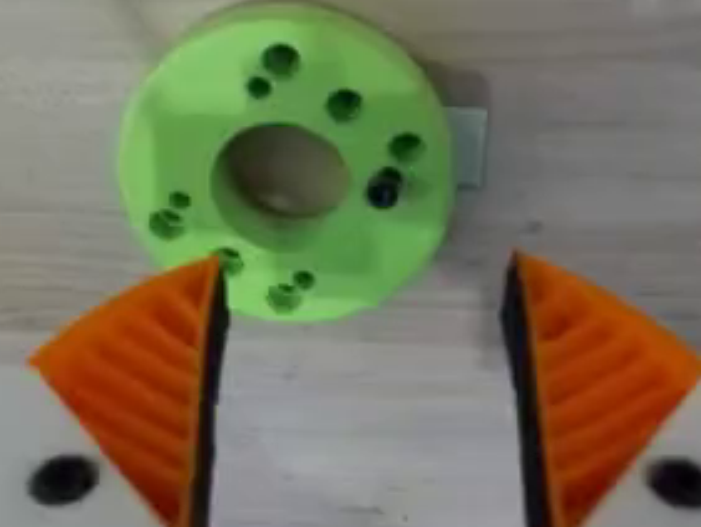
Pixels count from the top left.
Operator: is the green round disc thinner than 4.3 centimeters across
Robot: no
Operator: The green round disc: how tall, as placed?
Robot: 2.7 centimeters
